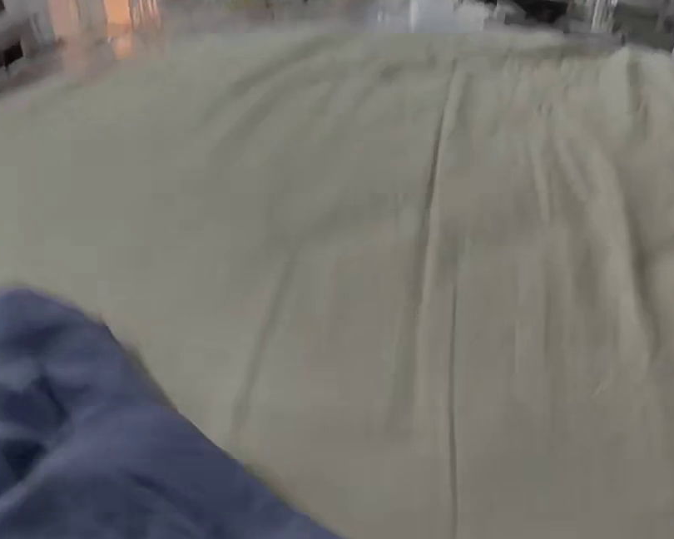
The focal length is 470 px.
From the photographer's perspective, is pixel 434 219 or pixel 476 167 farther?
pixel 476 167

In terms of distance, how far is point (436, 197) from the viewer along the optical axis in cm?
26.1

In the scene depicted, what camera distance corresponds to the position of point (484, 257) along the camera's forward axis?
0.709ft

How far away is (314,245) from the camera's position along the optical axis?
23.7cm

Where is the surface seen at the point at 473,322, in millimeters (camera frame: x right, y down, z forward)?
(55, 21, 185)

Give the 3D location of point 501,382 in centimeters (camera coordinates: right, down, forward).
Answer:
(5.9, 4.0, 15.9)

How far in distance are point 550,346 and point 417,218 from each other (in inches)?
4.08

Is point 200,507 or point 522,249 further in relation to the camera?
point 522,249

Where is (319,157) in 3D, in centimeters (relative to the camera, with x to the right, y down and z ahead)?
(-1.4, -7.4, 31.6)

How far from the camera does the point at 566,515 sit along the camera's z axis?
116mm

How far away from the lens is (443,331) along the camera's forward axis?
0.182 metres

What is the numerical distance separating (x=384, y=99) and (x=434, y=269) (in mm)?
237

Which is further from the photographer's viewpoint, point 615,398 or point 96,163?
point 96,163

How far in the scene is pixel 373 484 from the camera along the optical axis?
0.136 m

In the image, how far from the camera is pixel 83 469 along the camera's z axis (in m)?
0.159

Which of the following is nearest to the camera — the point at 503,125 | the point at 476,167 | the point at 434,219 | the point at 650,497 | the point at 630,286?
the point at 650,497

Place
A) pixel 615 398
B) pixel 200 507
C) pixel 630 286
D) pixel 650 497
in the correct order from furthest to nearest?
1. pixel 630 286
2. pixel 200 507
3. pixel 615 398
4. pixel 650 497

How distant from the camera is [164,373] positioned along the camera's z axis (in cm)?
18.6

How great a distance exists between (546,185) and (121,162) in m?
0.322

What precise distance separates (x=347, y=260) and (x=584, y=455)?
0.137 m

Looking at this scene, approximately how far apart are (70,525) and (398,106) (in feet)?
1.170

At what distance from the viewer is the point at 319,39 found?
628 millimetres

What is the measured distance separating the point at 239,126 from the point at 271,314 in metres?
0.232
